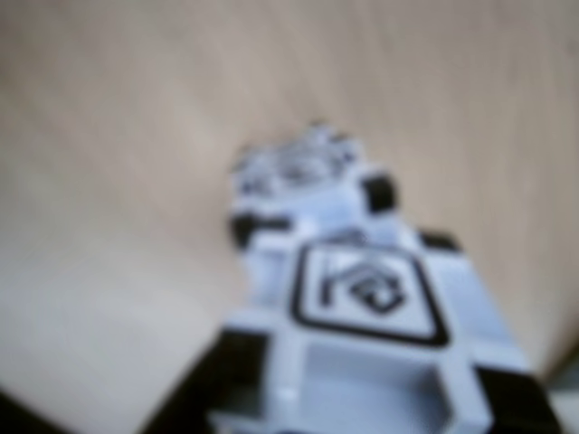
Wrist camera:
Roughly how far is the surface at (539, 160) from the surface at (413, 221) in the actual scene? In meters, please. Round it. about 0.09 meters
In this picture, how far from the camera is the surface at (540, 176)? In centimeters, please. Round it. about 15 centimeters
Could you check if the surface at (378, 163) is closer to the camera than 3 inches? no
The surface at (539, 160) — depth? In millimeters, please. about 150 millimeters
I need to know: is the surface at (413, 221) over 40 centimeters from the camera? no
